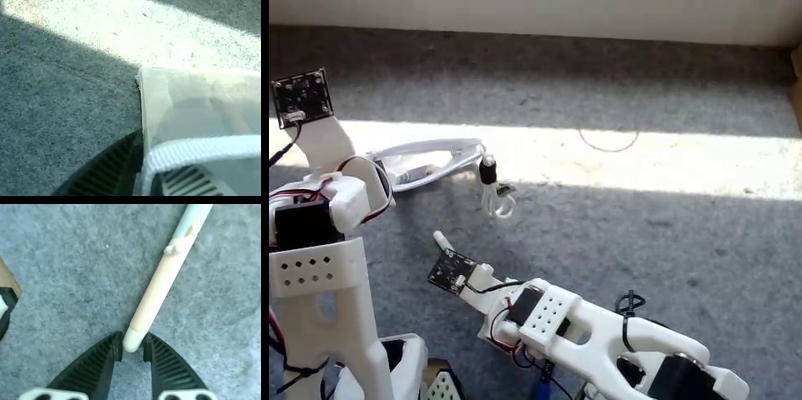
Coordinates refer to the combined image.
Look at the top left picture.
What's the range from the camera to point (131,99)?
28.6 centimeters from the camera.
How far off is point (74,32) from whoever took this picture?
I'd say 30.7 centimeters.
What distance separates point (151,13) from the camera?
About 31.0 centimeters from the camera.
